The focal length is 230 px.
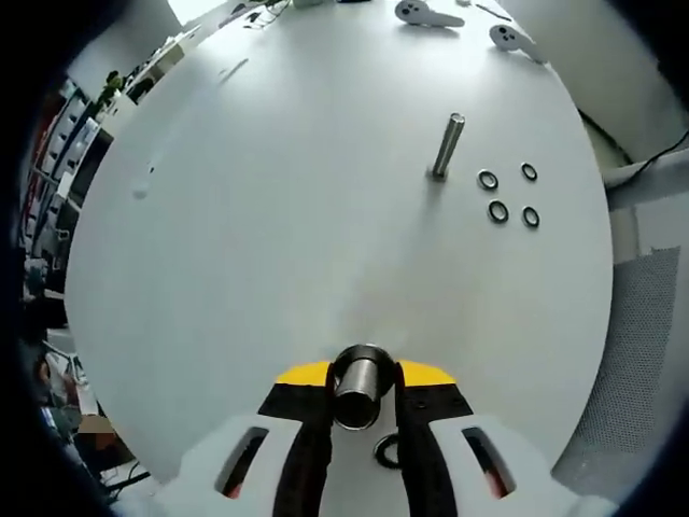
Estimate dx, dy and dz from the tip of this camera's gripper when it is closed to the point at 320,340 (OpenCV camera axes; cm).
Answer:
(-2.4, -0.2, 1.3)

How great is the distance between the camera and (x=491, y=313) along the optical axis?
0.432 ft

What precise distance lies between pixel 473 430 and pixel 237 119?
308 millimetres

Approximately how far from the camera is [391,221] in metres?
0.15

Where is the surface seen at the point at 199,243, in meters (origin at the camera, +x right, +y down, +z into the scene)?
(-0.139, -0.016, 0.159)

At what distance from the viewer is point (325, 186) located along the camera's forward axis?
15.9cm

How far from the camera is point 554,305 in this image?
0.13 m

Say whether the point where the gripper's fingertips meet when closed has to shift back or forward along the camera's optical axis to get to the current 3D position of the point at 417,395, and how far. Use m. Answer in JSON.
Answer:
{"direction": "back", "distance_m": 0.054}

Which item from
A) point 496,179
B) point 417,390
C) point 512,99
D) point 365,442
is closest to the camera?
point 417,390

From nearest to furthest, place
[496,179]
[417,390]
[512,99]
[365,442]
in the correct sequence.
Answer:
[417,390]
[365,442]
[496,179]
[512,99]

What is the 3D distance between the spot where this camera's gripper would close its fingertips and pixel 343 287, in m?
0.04

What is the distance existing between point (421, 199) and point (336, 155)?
74 mm

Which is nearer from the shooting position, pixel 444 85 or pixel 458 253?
pixel 458 253

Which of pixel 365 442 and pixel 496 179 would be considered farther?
pixel 496 179

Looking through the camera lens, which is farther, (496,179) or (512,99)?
(512,99)

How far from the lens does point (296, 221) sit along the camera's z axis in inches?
6.10

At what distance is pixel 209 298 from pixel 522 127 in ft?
1.09

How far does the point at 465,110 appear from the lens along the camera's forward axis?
16.9cm

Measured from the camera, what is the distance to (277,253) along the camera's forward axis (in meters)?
0.15

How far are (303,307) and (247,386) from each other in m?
0.08

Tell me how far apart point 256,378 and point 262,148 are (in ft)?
0.62

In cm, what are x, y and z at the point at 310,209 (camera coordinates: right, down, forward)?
(-3.6, -3.8, 15.6)

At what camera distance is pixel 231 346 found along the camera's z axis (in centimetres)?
14.0

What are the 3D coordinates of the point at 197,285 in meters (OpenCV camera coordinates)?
(-0.135, 0.019, 0.152)

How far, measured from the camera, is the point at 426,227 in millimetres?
147

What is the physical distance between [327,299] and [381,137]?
13.3 cm

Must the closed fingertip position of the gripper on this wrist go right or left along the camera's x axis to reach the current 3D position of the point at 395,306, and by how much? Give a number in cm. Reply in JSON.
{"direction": "right", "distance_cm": 2.3}
